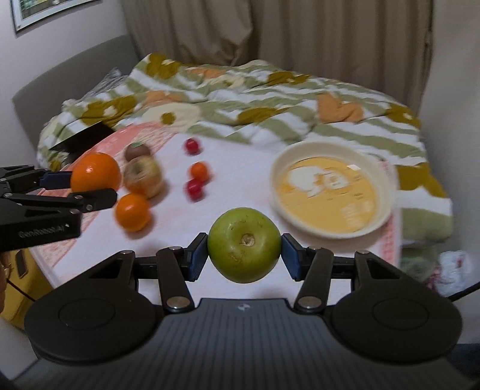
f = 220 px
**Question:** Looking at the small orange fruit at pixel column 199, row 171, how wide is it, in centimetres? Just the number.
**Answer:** 3.2

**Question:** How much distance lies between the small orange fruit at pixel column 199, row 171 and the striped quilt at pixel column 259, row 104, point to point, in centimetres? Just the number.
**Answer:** 68.0

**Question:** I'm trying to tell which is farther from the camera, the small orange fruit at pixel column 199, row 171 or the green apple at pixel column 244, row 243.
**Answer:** small orange fruit

